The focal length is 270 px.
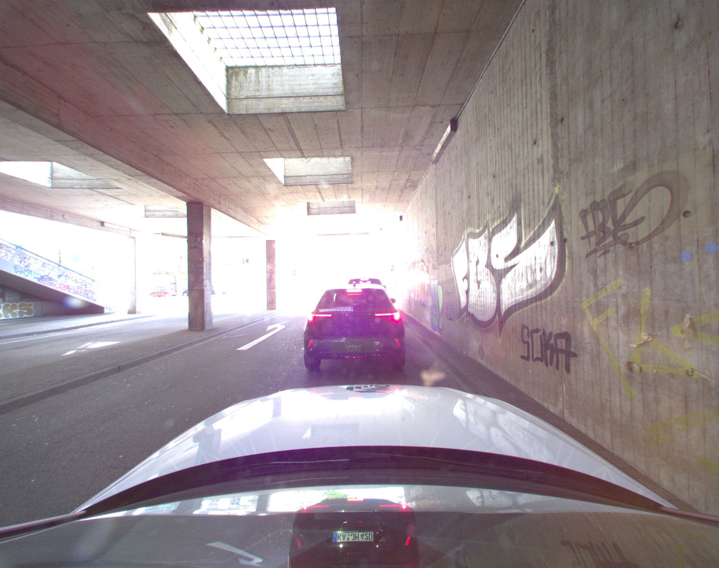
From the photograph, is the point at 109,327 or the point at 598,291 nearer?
the point at 598,291

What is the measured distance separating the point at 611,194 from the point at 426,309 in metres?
6.65

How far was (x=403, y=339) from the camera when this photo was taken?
4.47m

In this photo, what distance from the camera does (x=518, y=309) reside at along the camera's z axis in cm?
353

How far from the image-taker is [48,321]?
12.6 metres

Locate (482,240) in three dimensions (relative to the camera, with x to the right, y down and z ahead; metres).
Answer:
(2.01, -0.71, 4.58)

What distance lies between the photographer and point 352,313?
14.3ft

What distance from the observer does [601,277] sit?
2322 mm

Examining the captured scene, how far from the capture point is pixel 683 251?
5.67 feet

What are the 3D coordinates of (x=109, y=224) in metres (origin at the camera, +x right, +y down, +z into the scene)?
(-13.24, -2.97, 13.96)

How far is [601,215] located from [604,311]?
802 millimetres

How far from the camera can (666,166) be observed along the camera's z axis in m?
1.81

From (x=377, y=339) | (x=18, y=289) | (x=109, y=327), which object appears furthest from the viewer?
(x=18, y=289)

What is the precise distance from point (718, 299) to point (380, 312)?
3.43 metres

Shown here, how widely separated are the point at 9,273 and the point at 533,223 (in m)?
19.0

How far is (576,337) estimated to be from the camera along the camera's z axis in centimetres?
259

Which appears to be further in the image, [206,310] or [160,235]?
[160,235]

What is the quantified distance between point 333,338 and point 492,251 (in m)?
2.92

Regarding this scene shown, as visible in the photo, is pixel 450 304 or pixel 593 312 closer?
pixel 593 312

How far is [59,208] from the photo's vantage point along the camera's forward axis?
36.4 ft

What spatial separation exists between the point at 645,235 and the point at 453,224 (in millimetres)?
4152

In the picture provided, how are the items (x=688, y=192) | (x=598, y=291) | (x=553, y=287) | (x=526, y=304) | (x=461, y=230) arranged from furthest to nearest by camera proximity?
(x=461, y=230)
(x=526, y=304)
(x=553, y=287)
(x=598, y=291)
(x=688, y=192)

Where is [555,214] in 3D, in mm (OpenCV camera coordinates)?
(2005, -701, 2819)
